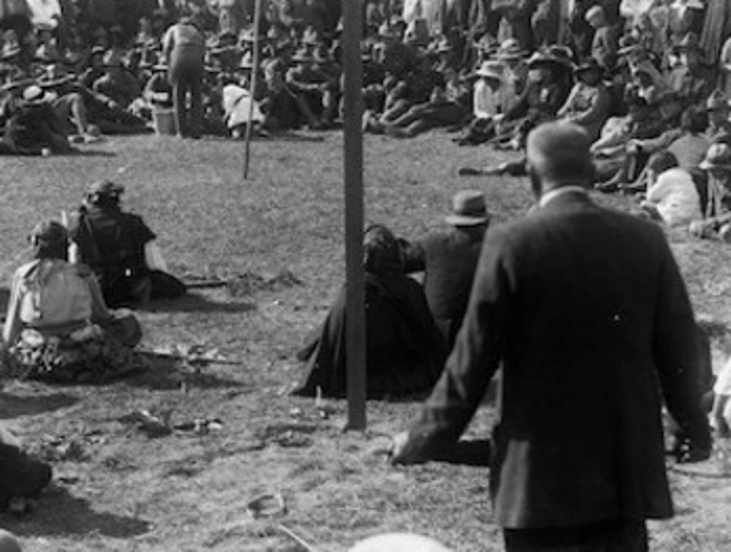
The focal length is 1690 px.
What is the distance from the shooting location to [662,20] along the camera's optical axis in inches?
793

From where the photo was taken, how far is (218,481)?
28.5 ft

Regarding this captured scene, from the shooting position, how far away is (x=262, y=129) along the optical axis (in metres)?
20.9

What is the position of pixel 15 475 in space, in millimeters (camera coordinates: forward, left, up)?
(8210, 1659, -943)

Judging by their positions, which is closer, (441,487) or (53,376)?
(441,487)

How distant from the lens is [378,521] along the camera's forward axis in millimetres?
7969

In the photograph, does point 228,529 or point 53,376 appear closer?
point 228,529

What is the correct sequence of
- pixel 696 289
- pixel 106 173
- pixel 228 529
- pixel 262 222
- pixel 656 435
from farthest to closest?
1. pixel 106 173
2. pixel 262 222
3. pixel 696 289
4. pixel 228 529
5. pixel 656 435

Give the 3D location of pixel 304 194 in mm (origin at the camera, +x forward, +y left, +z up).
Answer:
(16694, 599, 800)

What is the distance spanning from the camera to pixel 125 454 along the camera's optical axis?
9.17 m

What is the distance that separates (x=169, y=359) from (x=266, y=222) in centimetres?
442

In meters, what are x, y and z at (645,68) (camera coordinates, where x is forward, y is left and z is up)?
(18.40, -3.08, 2.28)

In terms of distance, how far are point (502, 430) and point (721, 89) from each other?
1315 centimetres

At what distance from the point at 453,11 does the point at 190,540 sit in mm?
17649

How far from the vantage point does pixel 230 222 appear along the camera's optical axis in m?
15.4

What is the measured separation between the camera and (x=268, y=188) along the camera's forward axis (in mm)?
17071

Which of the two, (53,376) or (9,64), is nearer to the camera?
(53,376)

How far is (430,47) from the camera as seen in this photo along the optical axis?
23969 millimetres

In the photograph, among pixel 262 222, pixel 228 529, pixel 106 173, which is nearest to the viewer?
pixel 228 529

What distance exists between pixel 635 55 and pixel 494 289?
14.6 meters

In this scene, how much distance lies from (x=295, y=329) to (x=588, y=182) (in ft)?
22.2

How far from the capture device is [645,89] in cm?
1788

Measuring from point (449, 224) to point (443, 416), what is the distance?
18.1 ft
